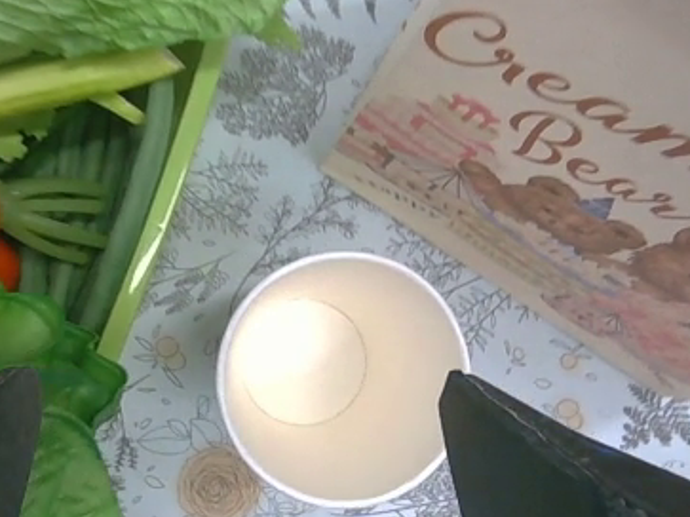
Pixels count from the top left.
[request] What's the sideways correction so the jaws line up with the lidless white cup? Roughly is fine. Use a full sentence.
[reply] To be in line with the lidless white cup, the fingertips should slide 48 mm to the right.
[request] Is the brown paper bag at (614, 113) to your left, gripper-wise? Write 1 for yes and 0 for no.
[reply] 0
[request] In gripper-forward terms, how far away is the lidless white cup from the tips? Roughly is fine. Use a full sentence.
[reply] Along the gripper's pointing direction, the lidless white cup lies ahead of the fingertips by 134 mm.
